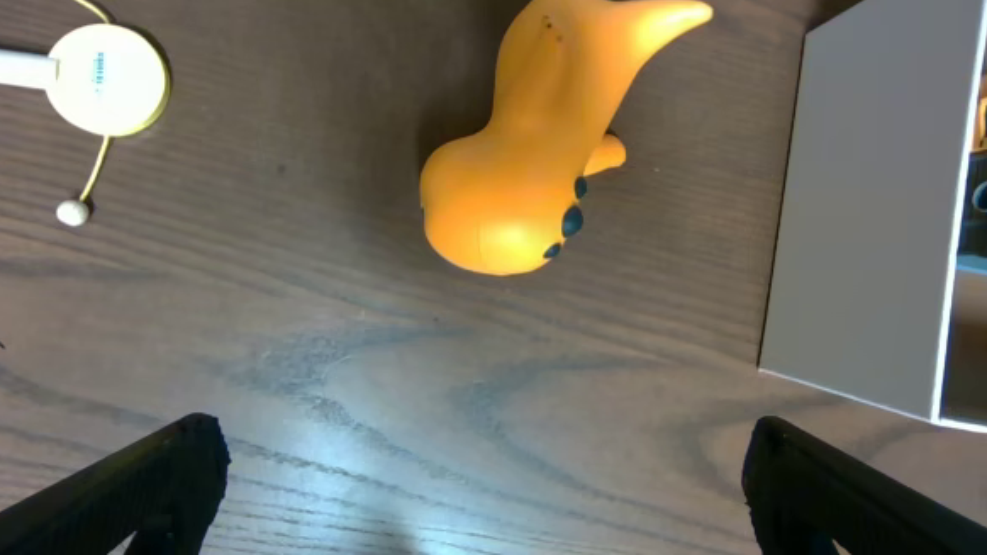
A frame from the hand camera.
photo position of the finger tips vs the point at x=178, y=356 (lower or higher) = lower
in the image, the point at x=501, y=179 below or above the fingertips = above
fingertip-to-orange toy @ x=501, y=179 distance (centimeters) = 13.4
